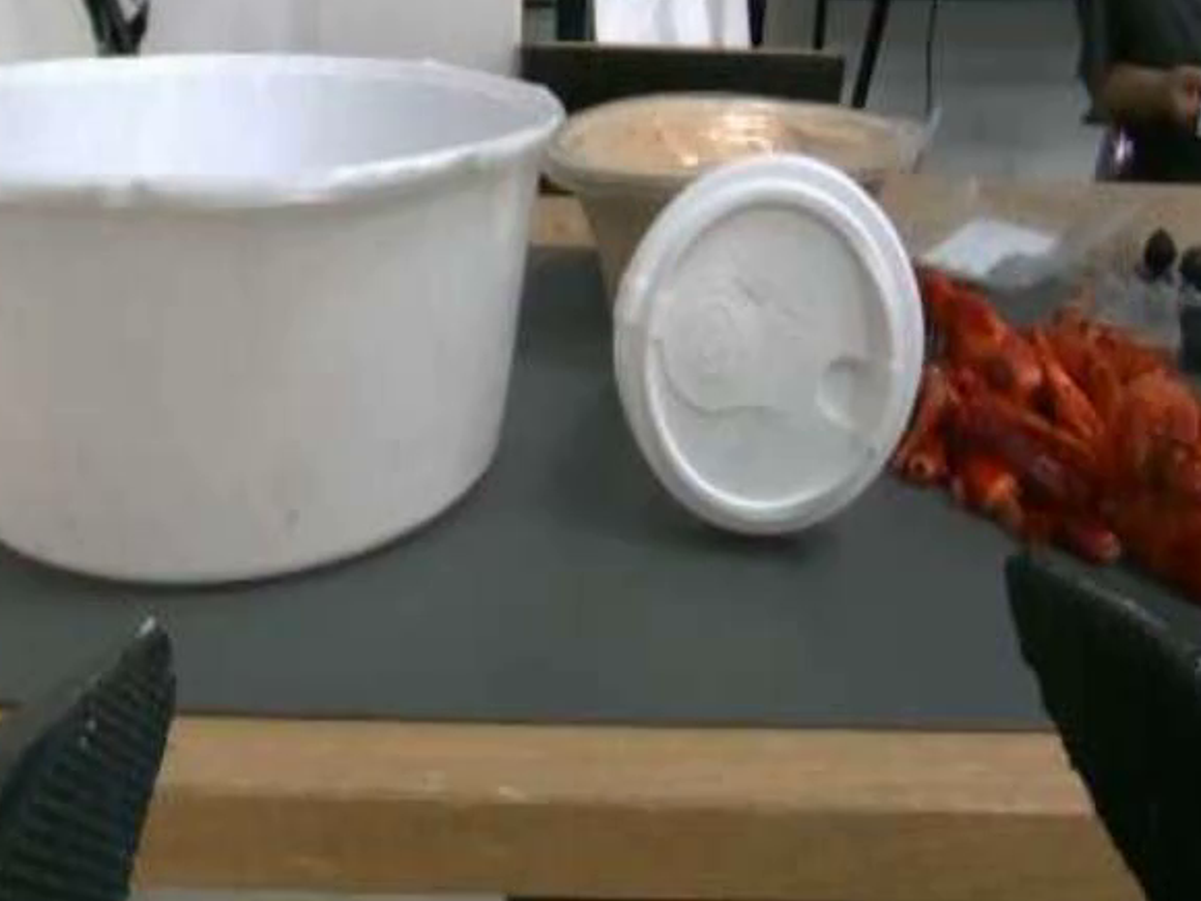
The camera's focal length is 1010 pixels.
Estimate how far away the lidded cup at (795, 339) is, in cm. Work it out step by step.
Physical size ≈ 9.2 cm
Edge pixels: (616, 384), (919, 309)
Apparent size = √((919 - 616)² + (384 - 309)²) = 312 px
Distance from the camera = focal length · physical size / apparent size = 1010 · 9.2 / 312 = 29.8 cm
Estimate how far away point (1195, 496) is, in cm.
30.0
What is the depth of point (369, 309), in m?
0.276
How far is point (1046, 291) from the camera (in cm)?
50.0
